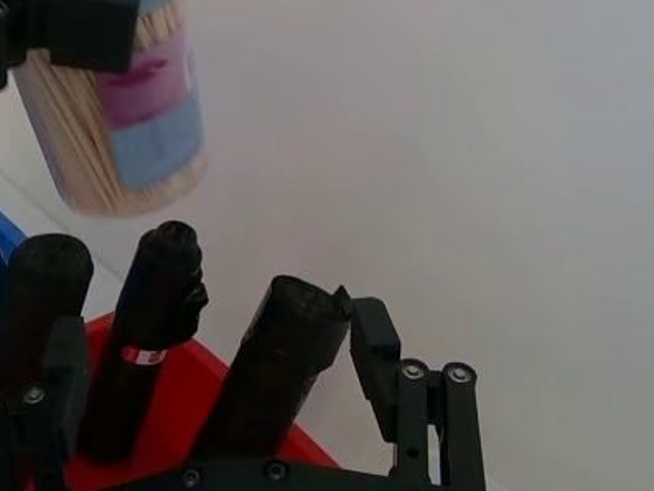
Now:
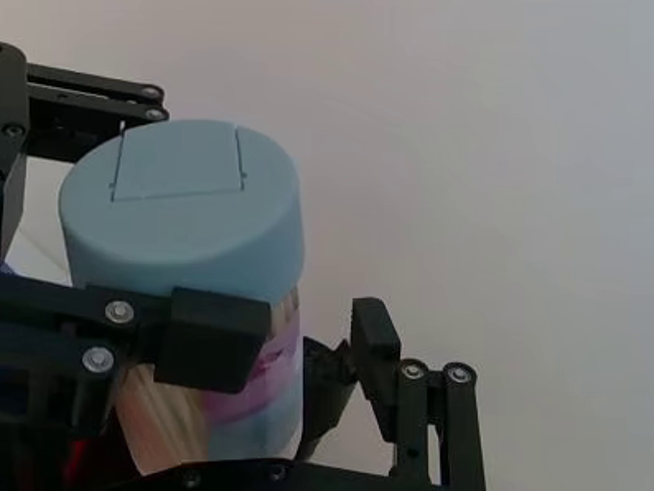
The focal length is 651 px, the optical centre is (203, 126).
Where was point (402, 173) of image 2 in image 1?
[399, 124]
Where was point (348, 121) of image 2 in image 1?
[346, 74]
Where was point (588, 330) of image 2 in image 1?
[583, 270]
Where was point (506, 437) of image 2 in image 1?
[503, 379]
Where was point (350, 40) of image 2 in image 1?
out of view
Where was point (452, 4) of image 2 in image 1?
out of view
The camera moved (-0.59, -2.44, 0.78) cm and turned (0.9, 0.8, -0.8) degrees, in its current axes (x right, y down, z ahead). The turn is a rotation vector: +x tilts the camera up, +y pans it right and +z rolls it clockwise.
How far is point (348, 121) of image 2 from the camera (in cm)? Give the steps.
Same point in image 1: (346, 74)
Lens distortion: small
Corrected for the turn = (346, 74) rotated by (-0.9, -0.8, 0.8) degrees = (337, 86)
Parallax in y = 86 - 121 = -35 px
Pixels from centre = 86 - 126 = -40 px
Depth = (focal length * move down - pixels from centre * move ahead) / parallax = (651 * (-2.44) - (-40) * 0.78) / (-35) = (-1588.44 - (-31.2)) / (-35) = -1557.24 / (-35) = 44.5 cm
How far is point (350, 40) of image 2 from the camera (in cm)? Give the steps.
Same point in image 1: out of view, so can't triangulate
Depth: about 44.2 cm
